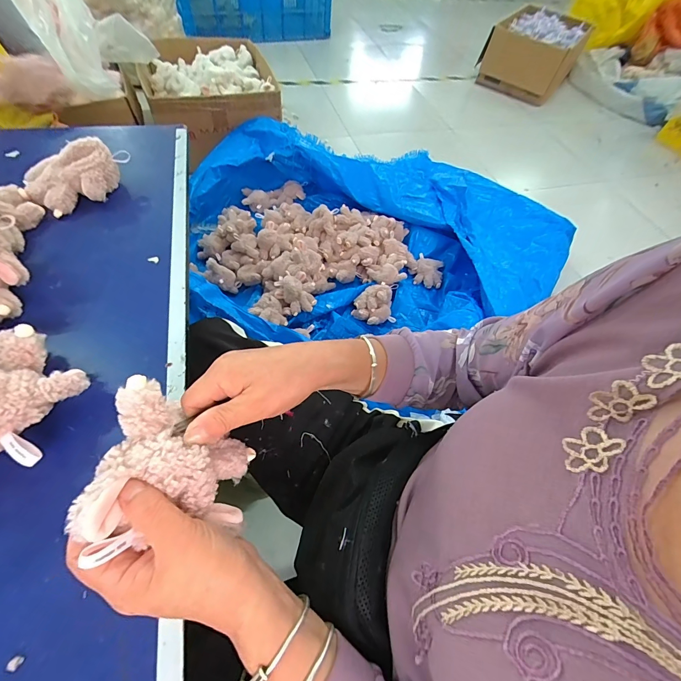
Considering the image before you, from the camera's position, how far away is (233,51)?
1.440m

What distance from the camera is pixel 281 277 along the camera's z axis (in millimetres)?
1059

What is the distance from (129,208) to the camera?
1.728ft

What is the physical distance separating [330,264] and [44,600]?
1058mm

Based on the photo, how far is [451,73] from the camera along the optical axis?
220.6 cm

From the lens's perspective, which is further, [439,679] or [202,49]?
[202,49]

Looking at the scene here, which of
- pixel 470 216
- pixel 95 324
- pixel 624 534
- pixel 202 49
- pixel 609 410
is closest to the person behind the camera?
pixel 624 534

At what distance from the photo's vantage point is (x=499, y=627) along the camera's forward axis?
0.192 metres

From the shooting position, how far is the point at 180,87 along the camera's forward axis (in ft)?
4.464

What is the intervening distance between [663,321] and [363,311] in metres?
0.875

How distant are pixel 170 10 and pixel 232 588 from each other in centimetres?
220.0

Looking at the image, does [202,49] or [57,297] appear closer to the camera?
[57,297]

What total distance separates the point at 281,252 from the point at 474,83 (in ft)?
5.721

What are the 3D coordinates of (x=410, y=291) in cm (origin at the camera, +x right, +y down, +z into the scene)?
(24.4, -17.2, 116.8)

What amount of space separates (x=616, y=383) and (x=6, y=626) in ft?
1.525

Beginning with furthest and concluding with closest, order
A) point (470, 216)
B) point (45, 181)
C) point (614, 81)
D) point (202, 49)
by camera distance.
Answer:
point (614, 81)
point (202, 49)
point (470, 216)
point (45, 181)

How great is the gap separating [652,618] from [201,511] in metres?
0.262

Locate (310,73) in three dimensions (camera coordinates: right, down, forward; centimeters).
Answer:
(-18.5, -166.9, 210.4)

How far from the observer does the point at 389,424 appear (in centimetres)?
49.0

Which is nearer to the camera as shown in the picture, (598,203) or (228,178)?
(228,178)

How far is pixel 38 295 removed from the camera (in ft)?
1.367

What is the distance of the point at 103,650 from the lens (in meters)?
0.256

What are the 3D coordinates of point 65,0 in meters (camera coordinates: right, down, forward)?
(-0.863, -1.067, 1.055)
